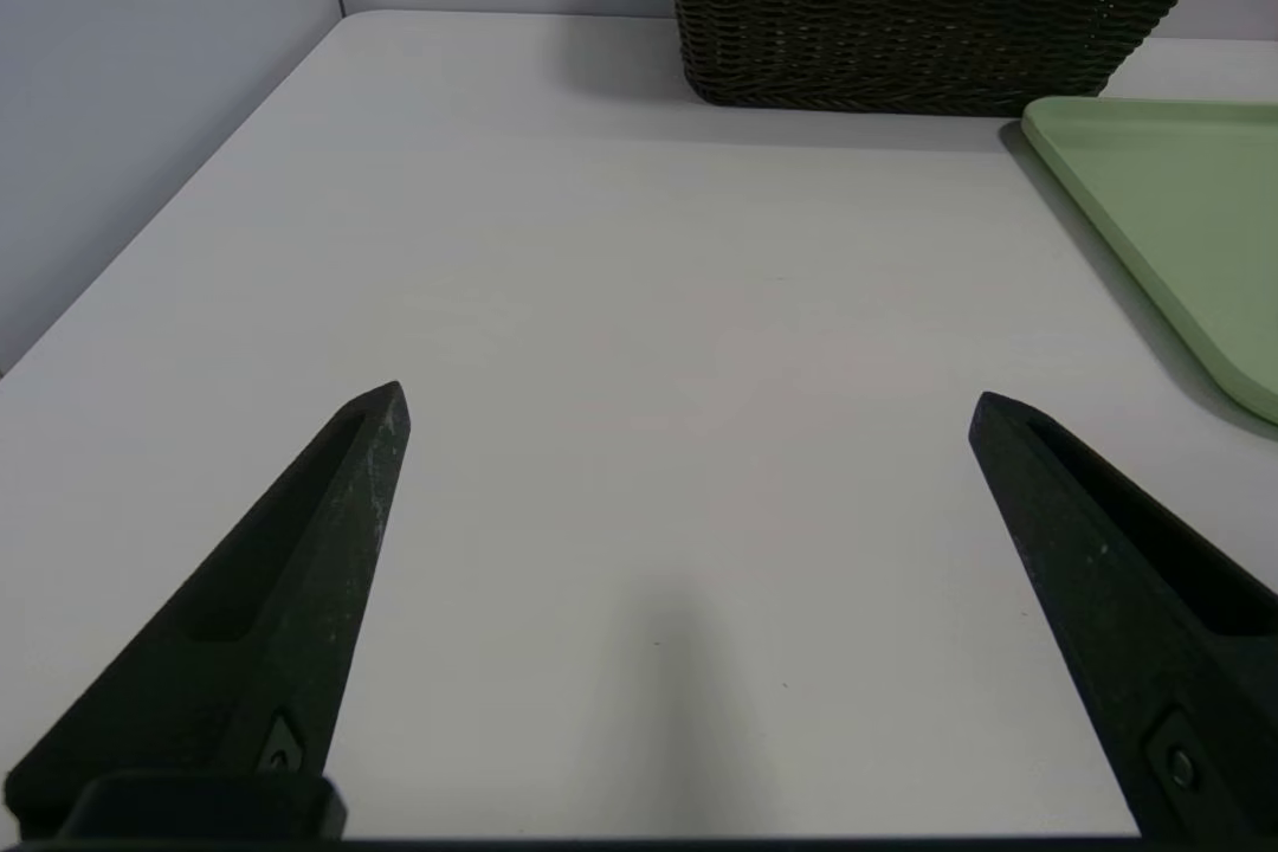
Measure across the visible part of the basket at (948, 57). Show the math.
Real size ≈ 23.8 cm
Edge pixels: (683, 57), (1124, 57)
Size in the image = 1124 − 683 = 441 px
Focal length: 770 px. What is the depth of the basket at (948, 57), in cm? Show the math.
Distance = focal length × real size / size in the image = 770 × 23.8 / 441 = 41.6 cm
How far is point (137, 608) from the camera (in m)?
0.199
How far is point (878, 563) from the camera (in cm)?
21.4
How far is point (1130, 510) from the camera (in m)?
0.093
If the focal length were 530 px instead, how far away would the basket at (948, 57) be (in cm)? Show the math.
Distance = focal length × real size / size in the image = 530 × 23.8 / 441 = 28.6 cm
